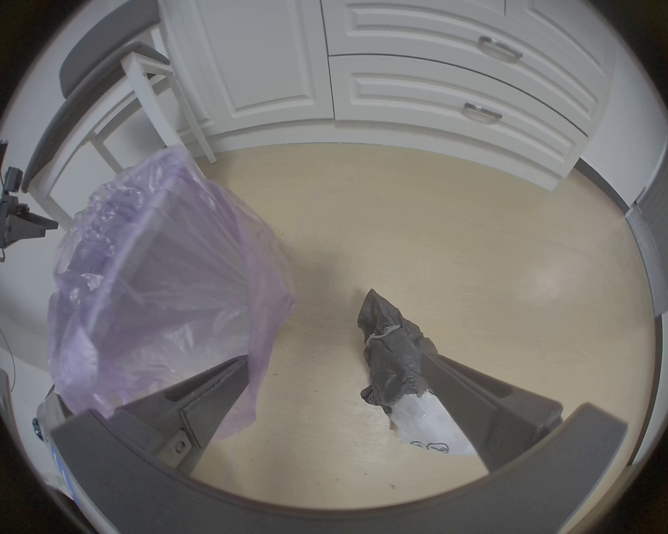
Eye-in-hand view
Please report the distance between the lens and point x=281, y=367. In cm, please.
approx. 24.3 cm
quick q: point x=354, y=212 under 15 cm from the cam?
no
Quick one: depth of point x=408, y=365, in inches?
approx. 5.3 in
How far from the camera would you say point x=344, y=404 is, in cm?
approx. 21.0 cm
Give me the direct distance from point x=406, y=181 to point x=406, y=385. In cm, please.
approx. 42.4 cm
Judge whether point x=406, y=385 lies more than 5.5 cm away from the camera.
yes
